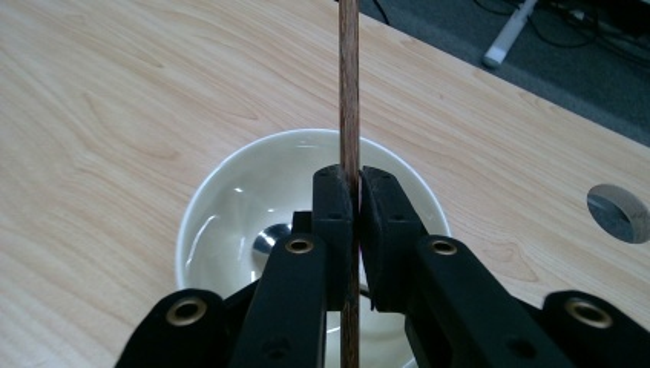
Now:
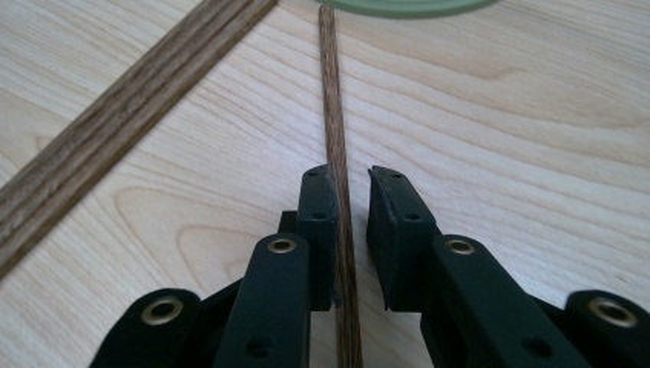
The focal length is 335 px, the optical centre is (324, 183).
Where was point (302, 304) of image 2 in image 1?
on the gripper
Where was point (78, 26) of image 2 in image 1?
out of view
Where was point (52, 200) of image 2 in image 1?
out of view
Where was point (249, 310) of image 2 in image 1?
on the gripper
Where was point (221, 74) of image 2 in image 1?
out of view
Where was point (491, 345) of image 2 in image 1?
on the gripper
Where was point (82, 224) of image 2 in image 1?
out of view
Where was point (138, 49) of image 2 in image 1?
out of view
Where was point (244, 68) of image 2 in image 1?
out of view
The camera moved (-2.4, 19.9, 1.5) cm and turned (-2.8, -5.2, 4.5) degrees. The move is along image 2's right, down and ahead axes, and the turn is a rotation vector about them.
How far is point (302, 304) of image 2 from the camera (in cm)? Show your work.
Same point in image 1: it moves with the camera, so can't triangulate
Depth ≈ 5.5 cm
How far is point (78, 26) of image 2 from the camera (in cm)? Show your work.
Same point in image 1: out of view, so can't triangulate
Depth ≈ 16.1 cm
